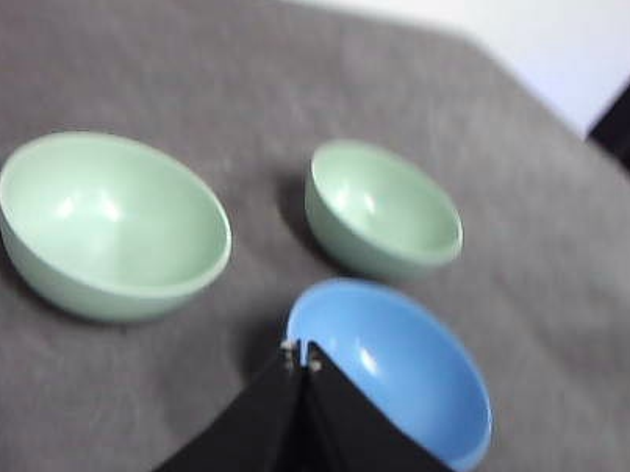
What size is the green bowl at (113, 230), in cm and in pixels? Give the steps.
True span ≈ 13.7 cm
Edges: (0, 227), (229, 227)
Span in the image = 229 - 0 = 229 px
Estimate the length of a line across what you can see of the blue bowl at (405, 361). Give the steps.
True span ≈ 13.5 cm
Edges: (312, 286), (489, 433)
Span in the image = sqrt((489 - 312)^2 + (433 - 286)^2) = 230 px
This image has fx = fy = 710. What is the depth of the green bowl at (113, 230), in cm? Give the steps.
Depth = focal length * true span / span in the image = 710 * 13.7 / 229 = 42.5 cm
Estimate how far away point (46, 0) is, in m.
0.672
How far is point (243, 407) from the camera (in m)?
0.103
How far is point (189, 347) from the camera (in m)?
0.440
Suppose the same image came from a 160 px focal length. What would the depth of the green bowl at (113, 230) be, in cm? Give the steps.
Depth = focal length * true span / span in the image = 160 * 13.7 / 229 = 9.6 cm
